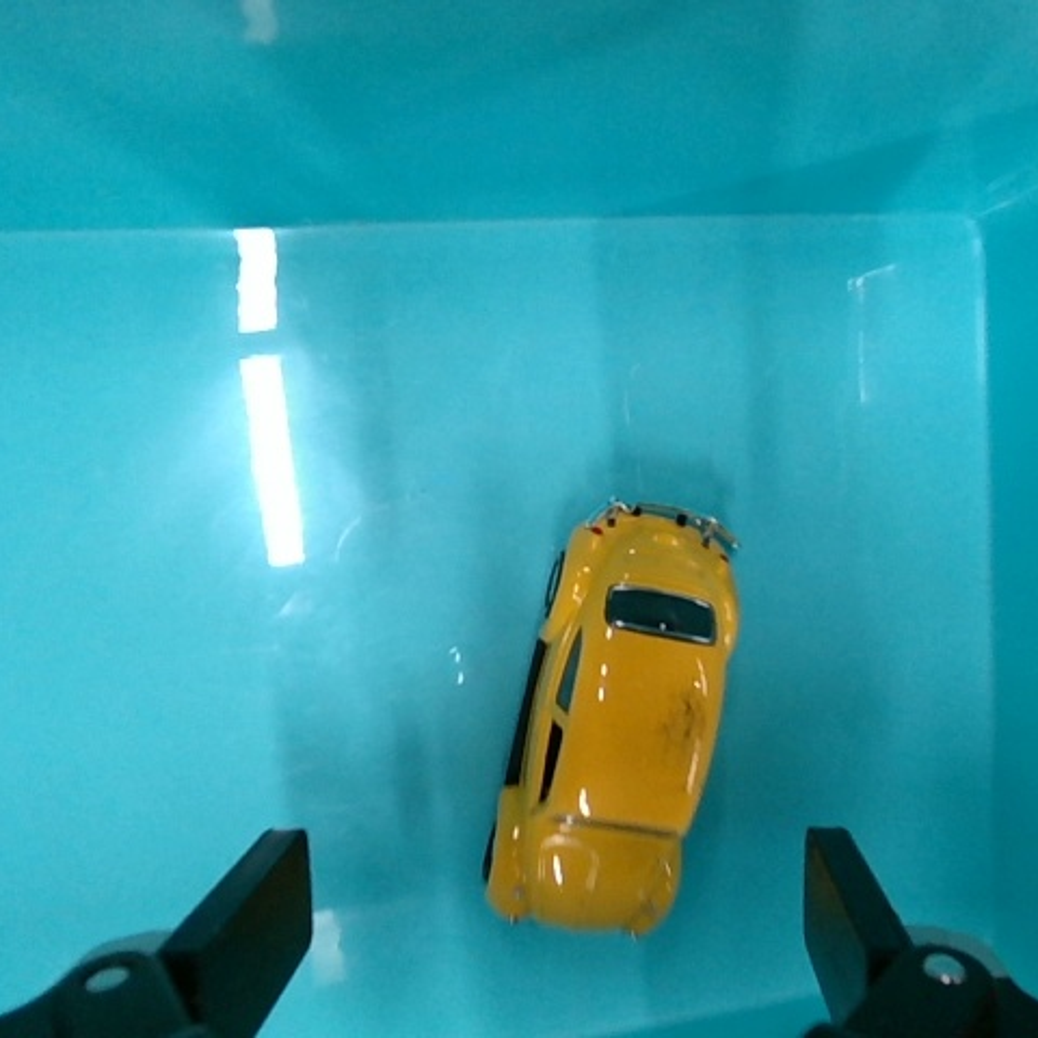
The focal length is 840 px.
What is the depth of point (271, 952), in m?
0.134
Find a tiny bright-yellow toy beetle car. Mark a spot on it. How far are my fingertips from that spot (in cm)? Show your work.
Where the fingertips would meet: at (559, 845), depth ≈ 16.4 cm
Tiny bright-yellow toy beetle car: at (617, 725), depth ≈ 17.3 cm
Ahead = object depth − fingertip depth = 17.3 − 16.4 = 0.9 cm
Right of the fingertips ≈ 1.1 cm
Down from the fingertips ≈ -2.2 cm
Distance = √(ahead² + right² + down²) = √(0.9² + 1.1² + (-2.2)²) = 2.6 cm
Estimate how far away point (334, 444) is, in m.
0.195
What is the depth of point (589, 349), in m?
0.203
